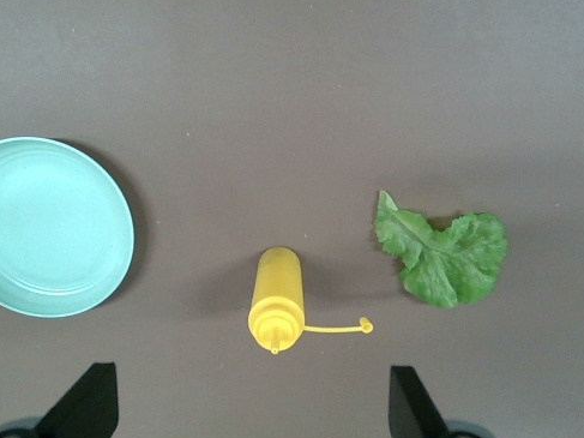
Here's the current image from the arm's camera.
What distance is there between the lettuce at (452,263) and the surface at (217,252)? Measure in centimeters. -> 26.2
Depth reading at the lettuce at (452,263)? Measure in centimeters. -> 51.7
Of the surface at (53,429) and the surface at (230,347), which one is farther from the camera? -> surface at (230,347)
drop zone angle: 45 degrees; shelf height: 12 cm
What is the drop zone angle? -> 45 degrees
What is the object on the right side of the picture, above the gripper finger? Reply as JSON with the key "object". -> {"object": "green lettuce leaf"}
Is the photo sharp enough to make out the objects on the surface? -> Yes, the objects are reasonably clear, with soft shadows around them.
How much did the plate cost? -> I can't tell the plate's price from a photo.
